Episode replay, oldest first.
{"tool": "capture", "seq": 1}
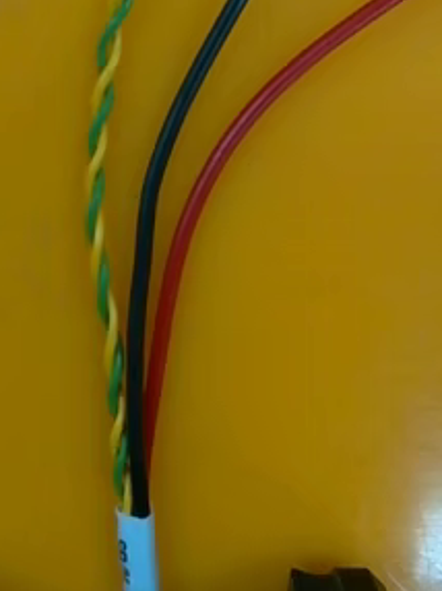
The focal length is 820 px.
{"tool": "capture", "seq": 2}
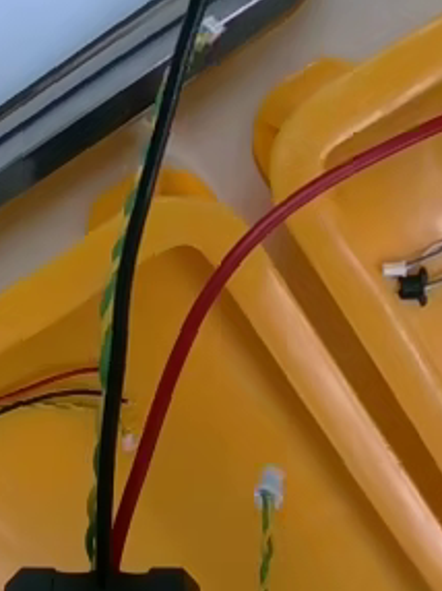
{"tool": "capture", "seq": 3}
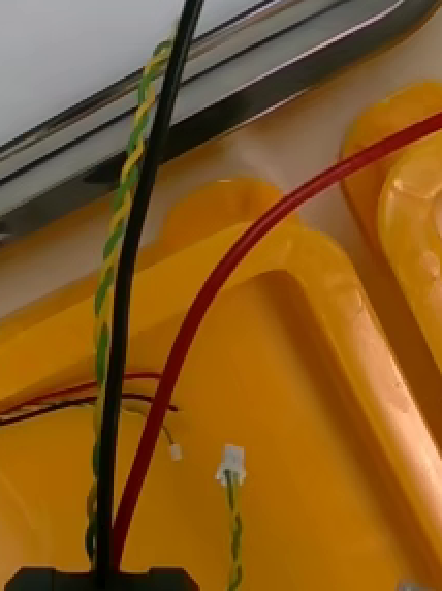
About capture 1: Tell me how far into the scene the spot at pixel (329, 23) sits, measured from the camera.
That's 86 millimetres.
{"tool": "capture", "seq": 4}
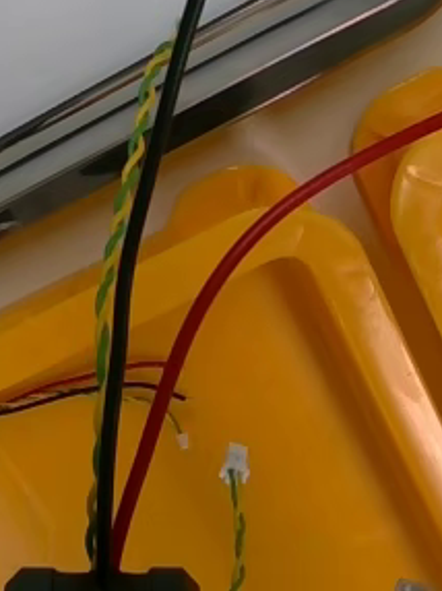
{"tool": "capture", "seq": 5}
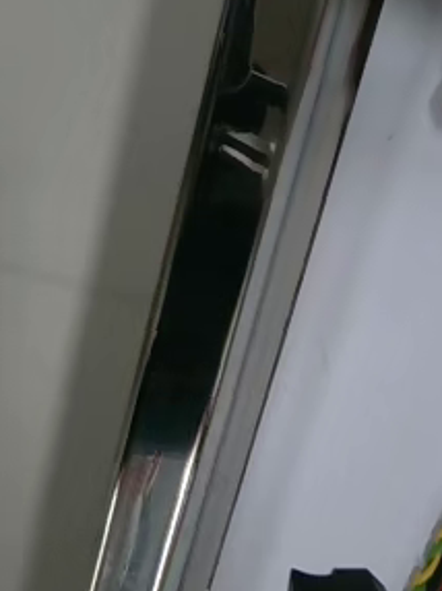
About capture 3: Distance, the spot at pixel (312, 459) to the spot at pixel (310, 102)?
My estimate is 141 millimetres.
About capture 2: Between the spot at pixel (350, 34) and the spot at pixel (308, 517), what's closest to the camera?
Looks like the spot at pixel (350, 34).
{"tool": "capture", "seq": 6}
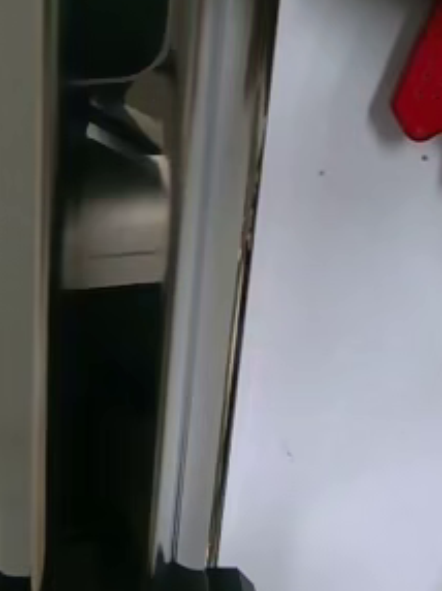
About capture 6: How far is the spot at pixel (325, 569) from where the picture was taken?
Maybe 130 millimetres.
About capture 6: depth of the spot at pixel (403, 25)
About 94 millimetres.
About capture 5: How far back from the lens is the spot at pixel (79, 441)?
About 151 millimetres from the camera.
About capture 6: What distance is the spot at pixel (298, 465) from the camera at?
It's roughly 120 millimetres from the lens.
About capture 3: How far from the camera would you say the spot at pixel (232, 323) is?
Maybe 307 millimetres.
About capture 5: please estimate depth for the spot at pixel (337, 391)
148 millimetres from the camera.
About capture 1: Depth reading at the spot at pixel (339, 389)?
I'd estimate 101 millimetres.
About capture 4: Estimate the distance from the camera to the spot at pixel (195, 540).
About 346 millimetres from the camera.
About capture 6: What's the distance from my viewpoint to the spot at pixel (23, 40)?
Approximately 85 millimetres.
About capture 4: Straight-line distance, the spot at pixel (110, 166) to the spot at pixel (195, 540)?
172 millimetres or so.
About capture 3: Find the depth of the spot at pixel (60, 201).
The camera is 250 millimetres from the spot at pixel (60, 201).
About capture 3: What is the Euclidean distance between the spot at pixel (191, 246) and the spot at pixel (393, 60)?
My estimate is 107 millimetres.
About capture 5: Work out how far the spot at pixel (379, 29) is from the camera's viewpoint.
The camera is 124 millimetres from the spot at pixel (379, 29).
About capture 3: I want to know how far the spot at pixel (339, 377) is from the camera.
Roughly 255 millimetres.
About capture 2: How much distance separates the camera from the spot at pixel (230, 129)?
Roughly 292 millimetres from the viewpoint.
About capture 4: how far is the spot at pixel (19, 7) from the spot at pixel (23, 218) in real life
Just about 68 millimetres.
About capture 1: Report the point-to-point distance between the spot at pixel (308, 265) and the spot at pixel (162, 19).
Approximately 32 millimetres.
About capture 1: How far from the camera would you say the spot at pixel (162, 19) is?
83 millimetres.
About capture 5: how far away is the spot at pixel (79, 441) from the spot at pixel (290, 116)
About 74 millimetres apart.
